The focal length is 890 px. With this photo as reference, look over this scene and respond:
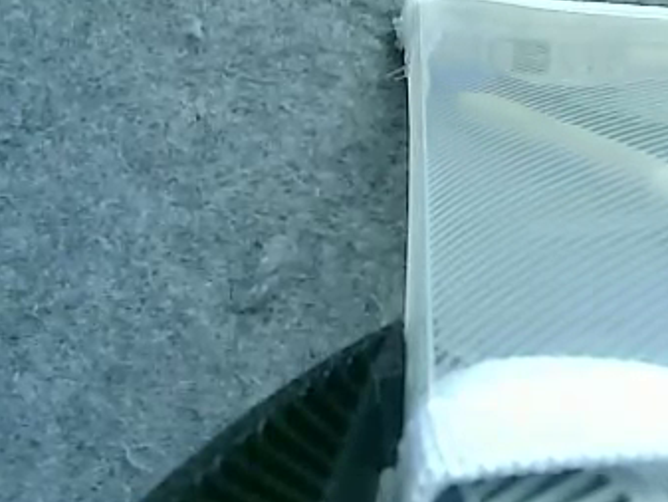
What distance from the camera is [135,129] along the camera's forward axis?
0.934 feet

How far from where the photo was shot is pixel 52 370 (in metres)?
0.281

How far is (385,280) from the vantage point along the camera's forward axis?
0.898 feet

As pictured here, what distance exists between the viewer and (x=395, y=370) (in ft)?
0.434

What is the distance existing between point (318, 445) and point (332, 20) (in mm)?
193

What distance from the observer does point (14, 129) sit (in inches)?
11.34

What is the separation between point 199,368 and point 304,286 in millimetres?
40

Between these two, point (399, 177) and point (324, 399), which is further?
point (399, 177)

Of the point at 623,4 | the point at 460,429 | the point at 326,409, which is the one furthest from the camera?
the point at 623,4

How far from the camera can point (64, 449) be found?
0.279m

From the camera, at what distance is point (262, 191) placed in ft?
0.916

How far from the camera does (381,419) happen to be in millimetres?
129

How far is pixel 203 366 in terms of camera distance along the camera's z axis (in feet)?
0.909

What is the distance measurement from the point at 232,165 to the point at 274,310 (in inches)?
1.83

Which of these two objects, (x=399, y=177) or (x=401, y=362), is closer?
(x=401, y=362)

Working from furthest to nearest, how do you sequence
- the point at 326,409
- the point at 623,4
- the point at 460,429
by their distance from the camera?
the point at 623,4 > the point at 326,409 > the point at 460,429

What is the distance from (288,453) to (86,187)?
0.191 m

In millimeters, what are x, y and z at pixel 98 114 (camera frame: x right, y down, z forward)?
(-72, -42, 286)

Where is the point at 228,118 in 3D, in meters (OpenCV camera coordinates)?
(-0.032, -0.041, 0.282)

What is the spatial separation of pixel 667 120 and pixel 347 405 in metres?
0.164

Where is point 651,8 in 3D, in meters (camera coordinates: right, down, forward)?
(0.098, -0.075, 0.266)
